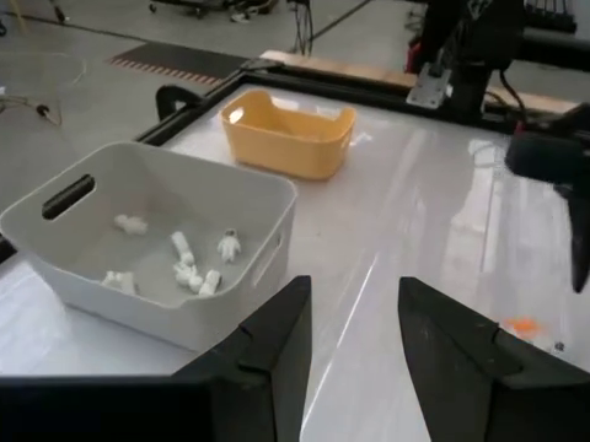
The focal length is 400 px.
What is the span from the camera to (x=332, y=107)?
0.62 meters

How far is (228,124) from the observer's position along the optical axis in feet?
1.53

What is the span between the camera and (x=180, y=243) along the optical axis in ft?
1.22

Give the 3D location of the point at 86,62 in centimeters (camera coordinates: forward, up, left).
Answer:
(309.5, 120.0, 156.5)

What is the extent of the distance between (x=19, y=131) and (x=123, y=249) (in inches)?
94.66

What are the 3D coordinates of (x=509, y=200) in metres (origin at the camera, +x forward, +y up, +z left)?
(0.445, 0.024, -0.249)

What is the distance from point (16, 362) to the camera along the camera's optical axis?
0.994ft

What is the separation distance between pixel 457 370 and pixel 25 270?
1.336ft

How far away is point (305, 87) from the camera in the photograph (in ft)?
2.16

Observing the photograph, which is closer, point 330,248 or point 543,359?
point 543,359

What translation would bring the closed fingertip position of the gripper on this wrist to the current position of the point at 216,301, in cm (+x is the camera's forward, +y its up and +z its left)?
(14.3, -3.0, 6.6)

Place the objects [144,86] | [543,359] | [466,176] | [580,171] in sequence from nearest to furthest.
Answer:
[543,359] < [580,171] < [466,176] < [144,86]

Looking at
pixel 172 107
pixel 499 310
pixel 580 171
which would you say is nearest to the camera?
pixel 580 171

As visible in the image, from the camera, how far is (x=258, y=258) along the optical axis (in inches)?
10.86

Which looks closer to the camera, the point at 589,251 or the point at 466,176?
the point at 589,251

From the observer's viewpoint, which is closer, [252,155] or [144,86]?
[252,155]

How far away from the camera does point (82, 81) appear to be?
2.82m

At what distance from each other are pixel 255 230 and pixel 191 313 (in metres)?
0.14

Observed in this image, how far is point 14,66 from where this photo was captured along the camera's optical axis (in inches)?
118.32

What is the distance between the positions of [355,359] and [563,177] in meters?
0.19

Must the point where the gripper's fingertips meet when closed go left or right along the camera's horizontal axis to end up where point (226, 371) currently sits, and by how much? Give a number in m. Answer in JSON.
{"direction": "left", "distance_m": 0.027}

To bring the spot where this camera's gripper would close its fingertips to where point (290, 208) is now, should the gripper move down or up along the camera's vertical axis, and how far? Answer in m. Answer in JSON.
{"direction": "up", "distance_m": 0.030}

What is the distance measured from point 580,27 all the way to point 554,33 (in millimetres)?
84

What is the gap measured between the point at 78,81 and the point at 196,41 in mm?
1059

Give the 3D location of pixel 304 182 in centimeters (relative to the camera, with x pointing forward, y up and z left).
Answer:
(47.6, 4.6, -1.2)

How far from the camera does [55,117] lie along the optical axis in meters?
2.42

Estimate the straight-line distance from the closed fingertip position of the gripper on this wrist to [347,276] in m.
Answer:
0.26
